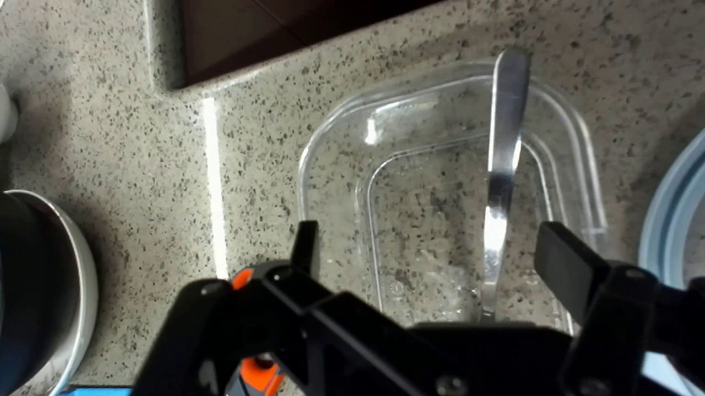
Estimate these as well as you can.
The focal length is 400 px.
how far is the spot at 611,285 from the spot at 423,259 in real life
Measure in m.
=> Just about 0.125 m.
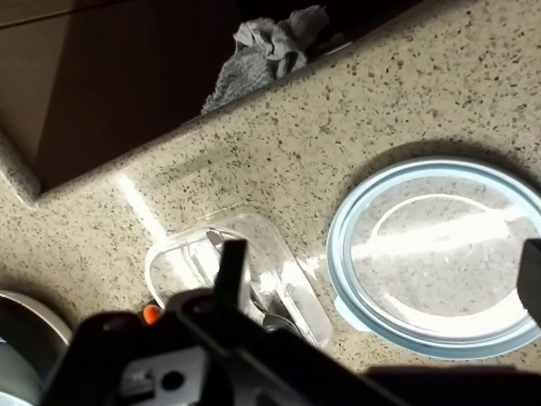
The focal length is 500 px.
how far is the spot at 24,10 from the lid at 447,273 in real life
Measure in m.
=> Just about 0.589 m.
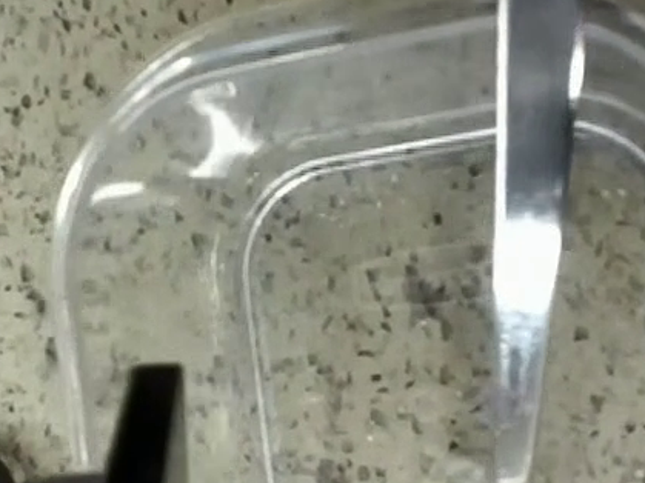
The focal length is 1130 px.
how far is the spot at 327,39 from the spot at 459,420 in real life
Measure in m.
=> Just about 0.091 m.
